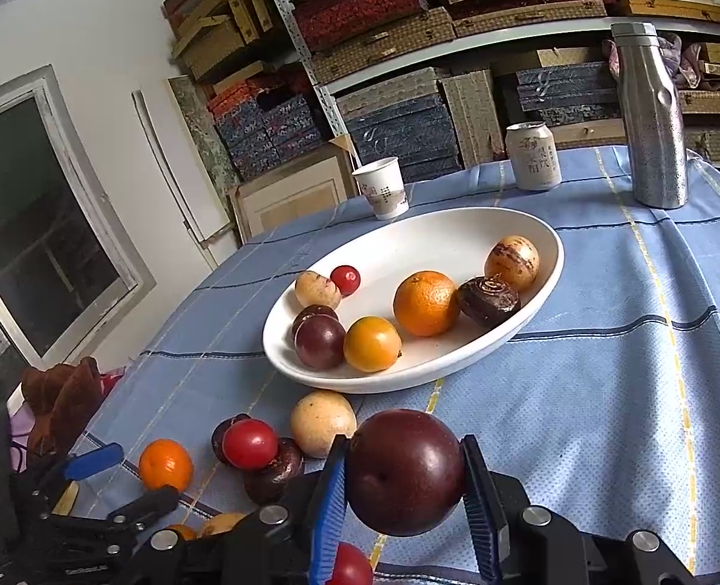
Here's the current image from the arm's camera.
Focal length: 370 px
hey which is further back, the table @ (x=707, y=423) or the dark plum @ (x=405, y=472) Answer: table
40 cm: is the white bowl @ (x=544, y=290) farther than that from the camera? (Y/N) Answer: N
What's the extra depth of the surface at (x=350, y=115) beyond the surface at (x=320, y=350) (centimetres)? Just the number. Answer: 111.4
need distance the white bowl @ (x=544, y=290) to the dark plum @ (x=405, y=472)
In centimetres, please. Just the number. Answer: 16.1
Measure the straight-line distance from the surface at (x=618, y=385) to the table @ (x=707, y=423). In centimetres, please. Just the number. Answer: 5.9
How far away does the surface at (x=538, y=240) sit from the point where this was shot (centimetres)? Just the number. Answer: 28.2
